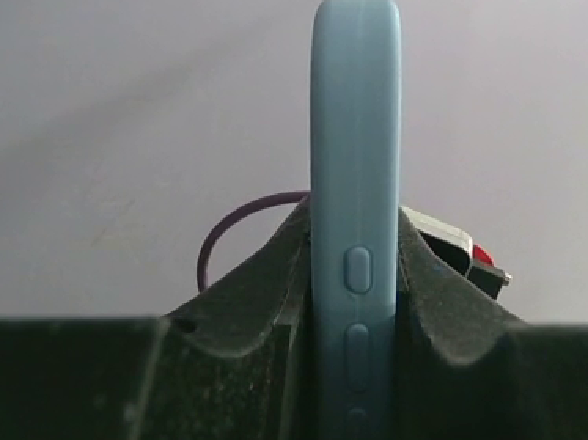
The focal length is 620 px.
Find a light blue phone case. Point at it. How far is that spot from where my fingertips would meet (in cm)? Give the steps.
Where the fingertips would meet: pixel (351, 217), depth ≈ 14.9 cm
Light blue phone case: pixel (356, 41), depth ≈ 8.9 cm
Forward = object depth - fingertip depth = 8.9 - 14.9 = -6.0 cm
Right of the fingertips ≈ 0.1 cm
Down from the fingertips ≈ -3.3 cm
Straight-line distance = √(forward² + right² + down²) = √((-6.0)² + 0.1² + (-3.3)²) = 6.8 cm
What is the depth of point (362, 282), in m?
0.088
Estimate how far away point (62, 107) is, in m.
0.632
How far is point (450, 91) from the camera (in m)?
0.725
